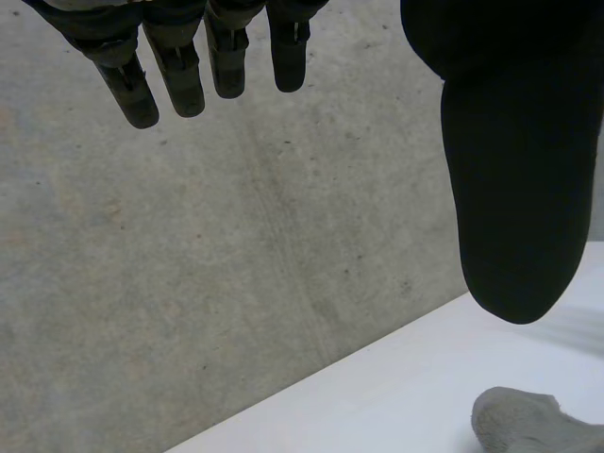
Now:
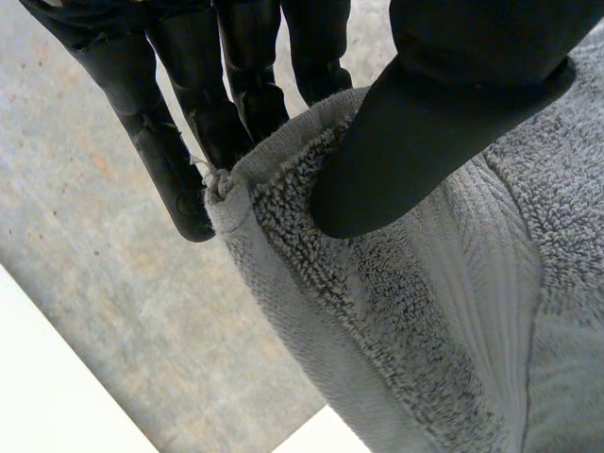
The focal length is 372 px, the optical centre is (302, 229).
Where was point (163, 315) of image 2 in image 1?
[19, 304]
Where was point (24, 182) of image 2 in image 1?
out of view
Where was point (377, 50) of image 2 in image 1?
[330, 101]
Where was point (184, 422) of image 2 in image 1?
[0, 433]
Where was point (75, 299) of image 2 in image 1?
out of view
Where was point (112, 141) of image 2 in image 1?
[24, 104]
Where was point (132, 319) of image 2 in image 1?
out of view
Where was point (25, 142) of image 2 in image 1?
out of view
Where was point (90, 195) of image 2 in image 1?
out of view
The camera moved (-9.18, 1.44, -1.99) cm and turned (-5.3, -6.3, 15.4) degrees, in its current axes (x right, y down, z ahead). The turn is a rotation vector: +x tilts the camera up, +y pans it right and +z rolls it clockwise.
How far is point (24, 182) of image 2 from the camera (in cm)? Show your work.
Match in image 1: out of view, so can't triangulate
Depth by eye ≈ 59.8 cm
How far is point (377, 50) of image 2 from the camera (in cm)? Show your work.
Match in image 1: (330, 101)
Lens distortion: small
Corrected for the turn = (330, 101) rotated by (5.3, 6.3, -15.4) degrees = (331, 51)
Shift in x = 331 − 377 = -46 px
Pixels from centre = 331 − 302 = 29 px
Depth = (focal length × move right − pixels from centre × move ahead) ÷ shift = (372 × (-9.18) − 29 × (-1.99)) ÷ (-46) = (-3414.96 − (-57.71)) ÷ (-46) = -3357.25 ÷ (-46) = 73.0 cm
